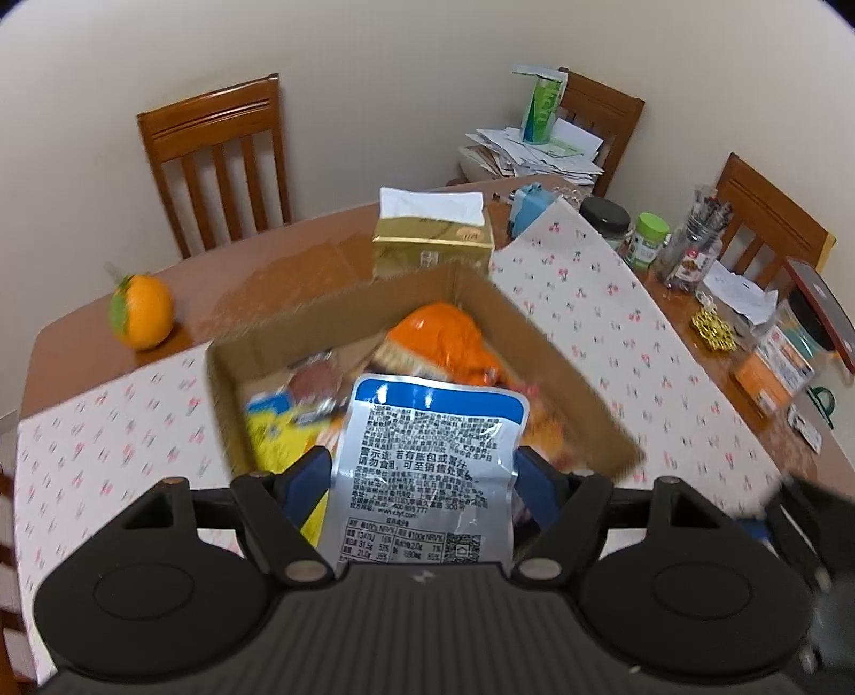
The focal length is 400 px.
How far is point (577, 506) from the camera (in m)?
0.08
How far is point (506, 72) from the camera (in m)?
1.10
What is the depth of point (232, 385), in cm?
31.8
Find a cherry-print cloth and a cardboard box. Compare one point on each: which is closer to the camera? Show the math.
Cherry-print cloth: pixel (559, 271), depth ≈ 47.8 cm
Cardboard box: pixel (405, 245), depth ≈ 41.6 cm
Depths: 41.6 < 47.8
Closer to the camera: cardboard box
